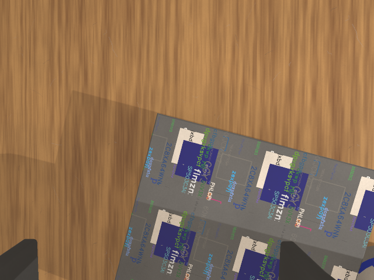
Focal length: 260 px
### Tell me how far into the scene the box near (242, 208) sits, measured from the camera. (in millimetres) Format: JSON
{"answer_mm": 159}

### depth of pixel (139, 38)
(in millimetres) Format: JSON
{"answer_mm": 208}

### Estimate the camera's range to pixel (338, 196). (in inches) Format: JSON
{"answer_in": 5.9}

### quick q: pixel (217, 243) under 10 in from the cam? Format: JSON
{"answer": true}

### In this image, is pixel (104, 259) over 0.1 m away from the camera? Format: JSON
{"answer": true}

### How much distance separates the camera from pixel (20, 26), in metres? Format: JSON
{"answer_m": 0.225}

